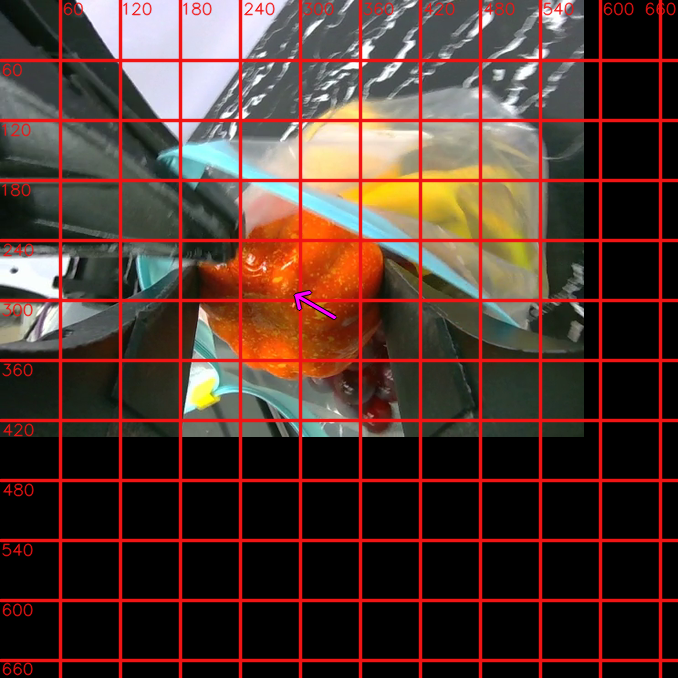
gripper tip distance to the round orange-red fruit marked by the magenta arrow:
3.2cm
